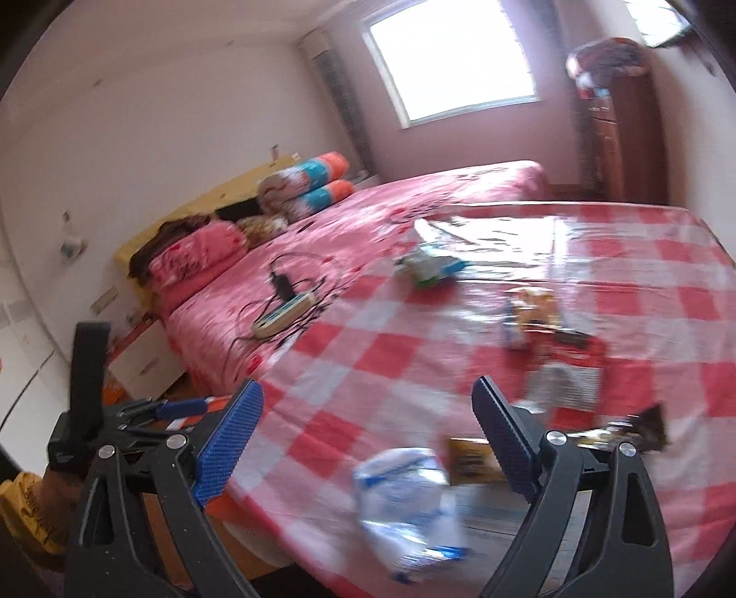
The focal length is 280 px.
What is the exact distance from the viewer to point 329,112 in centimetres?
272.3

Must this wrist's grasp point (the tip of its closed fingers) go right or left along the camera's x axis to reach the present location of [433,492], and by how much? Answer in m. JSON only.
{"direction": "right", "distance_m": 0.034}

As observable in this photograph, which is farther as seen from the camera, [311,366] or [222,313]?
[222,313]

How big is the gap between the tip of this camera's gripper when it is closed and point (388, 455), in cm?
7.8

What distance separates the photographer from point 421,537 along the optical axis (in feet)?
0.35

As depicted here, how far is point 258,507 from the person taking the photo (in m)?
0.18

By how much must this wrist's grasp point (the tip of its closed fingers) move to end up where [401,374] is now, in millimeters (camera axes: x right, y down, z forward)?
(28, 28, 128)

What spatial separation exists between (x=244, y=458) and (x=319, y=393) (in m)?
0.11

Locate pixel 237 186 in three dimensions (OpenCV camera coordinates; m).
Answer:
(-1.143, -1.017, 2.099)

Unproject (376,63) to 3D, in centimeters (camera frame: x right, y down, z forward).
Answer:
(5.9, -252.4, 217.2)

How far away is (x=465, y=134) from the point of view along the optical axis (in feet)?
7.32

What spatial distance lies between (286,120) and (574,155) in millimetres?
2793

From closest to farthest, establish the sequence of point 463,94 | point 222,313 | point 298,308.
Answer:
point 298,308 < point 222,313 < point 463,94

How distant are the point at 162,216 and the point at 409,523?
242.1cm

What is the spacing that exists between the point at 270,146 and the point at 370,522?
2.92 meters

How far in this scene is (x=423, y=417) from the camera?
0.690 ft

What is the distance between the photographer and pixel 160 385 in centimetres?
143.8

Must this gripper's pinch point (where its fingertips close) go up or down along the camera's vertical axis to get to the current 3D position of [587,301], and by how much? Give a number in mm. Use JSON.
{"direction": "up", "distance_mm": 39}

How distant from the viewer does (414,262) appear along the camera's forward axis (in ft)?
1.21

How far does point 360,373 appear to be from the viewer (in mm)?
279

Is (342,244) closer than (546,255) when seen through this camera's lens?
No

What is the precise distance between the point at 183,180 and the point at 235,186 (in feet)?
1.57

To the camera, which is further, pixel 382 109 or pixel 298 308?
pixel 382 109

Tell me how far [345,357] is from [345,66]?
341.2 centimetres

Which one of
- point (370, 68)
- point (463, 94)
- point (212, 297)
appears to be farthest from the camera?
point (370, 68)

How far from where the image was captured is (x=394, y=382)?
0.828ft

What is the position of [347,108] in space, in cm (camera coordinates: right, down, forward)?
(-25.1, -214.2, 256.0)
